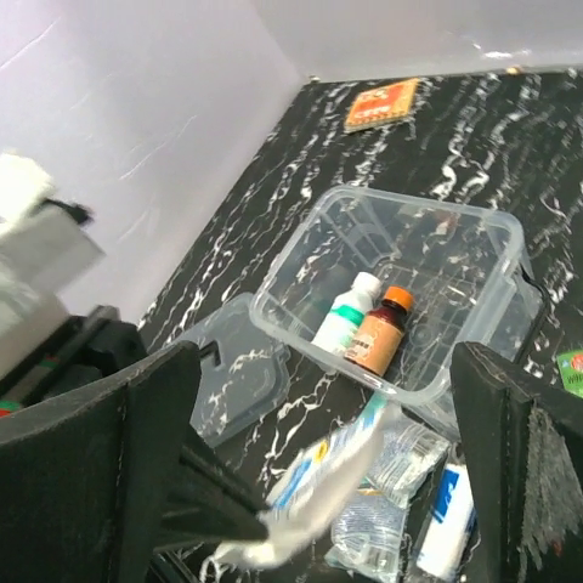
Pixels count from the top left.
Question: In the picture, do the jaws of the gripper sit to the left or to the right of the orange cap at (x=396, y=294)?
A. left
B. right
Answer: A

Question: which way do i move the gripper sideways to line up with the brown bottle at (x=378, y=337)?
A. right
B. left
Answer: A

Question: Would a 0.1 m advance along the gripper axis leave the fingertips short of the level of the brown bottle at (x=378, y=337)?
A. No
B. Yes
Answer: B

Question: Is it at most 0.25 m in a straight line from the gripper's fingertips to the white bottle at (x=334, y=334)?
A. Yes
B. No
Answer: B

